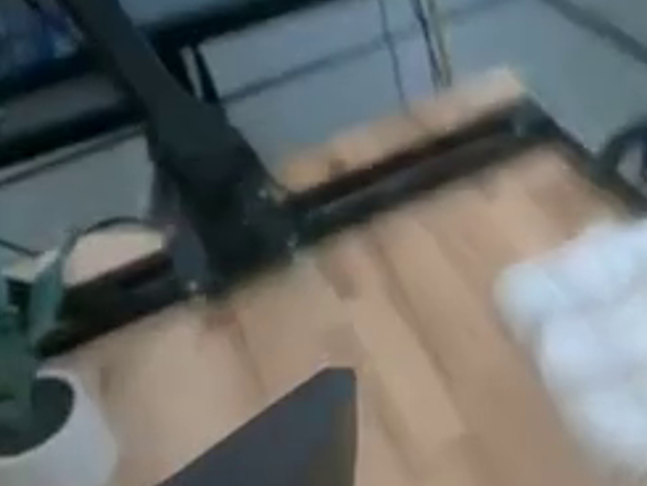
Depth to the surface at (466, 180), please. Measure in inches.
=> ~36.6 inches
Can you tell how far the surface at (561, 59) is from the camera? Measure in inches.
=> ~107.6 inches
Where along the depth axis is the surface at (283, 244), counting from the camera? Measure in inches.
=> ~34.9 inches
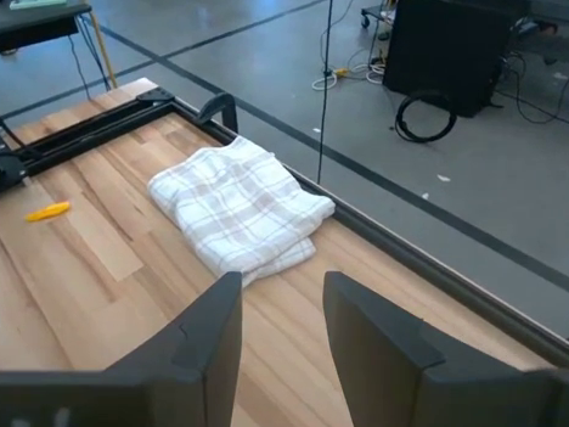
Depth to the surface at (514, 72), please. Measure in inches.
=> ~104.1 inches
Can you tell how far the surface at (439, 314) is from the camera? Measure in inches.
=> ~19.2 inches
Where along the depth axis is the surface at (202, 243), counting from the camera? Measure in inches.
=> ~20.0 inches
